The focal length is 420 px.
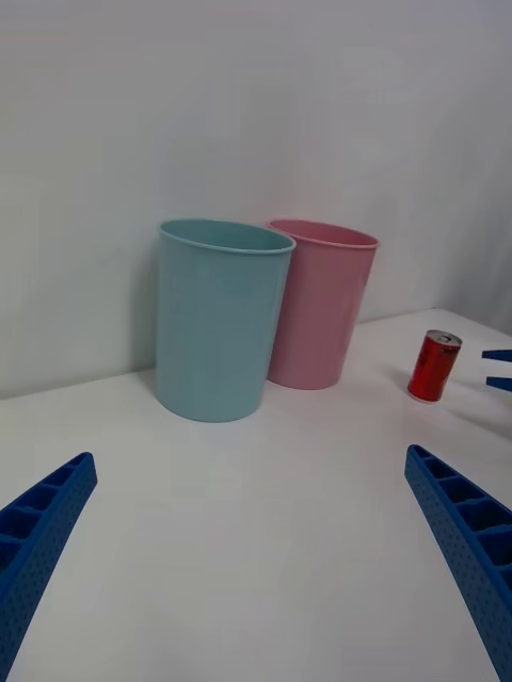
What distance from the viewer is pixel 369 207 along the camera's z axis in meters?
0.765

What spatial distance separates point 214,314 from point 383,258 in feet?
1.736

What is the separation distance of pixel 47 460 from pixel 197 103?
440 millimetres

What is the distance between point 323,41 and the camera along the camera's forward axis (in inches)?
22.77

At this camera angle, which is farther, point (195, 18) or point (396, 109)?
point (396, 109)

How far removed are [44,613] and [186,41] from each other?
56.5 centimetres

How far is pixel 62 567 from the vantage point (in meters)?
0.311

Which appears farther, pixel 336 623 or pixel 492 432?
pixel 492 432

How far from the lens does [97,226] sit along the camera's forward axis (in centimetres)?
49.2

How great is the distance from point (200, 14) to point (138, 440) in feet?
1.598

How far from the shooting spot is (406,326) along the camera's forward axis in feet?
3.024

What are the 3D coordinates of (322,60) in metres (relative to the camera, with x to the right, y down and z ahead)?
(0.097, -0.402, 0.589)

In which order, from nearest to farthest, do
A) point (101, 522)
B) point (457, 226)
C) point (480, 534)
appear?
point (480, 534) < point (101, 522) < point (457, 226)

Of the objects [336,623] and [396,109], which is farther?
[396,109]

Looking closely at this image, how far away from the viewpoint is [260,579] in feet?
1.070

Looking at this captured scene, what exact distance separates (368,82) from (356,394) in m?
0.490

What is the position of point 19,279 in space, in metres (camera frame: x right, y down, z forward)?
(-0.262, -0.071, 0.465)

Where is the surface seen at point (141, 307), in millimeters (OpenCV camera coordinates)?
(-154, -49, 572)

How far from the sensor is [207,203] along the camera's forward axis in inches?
22.33

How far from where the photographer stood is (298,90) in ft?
1.917

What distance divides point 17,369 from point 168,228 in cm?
24.8

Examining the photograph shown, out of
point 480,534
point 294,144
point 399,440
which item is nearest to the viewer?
point 480,534

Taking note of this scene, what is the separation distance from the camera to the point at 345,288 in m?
0.554
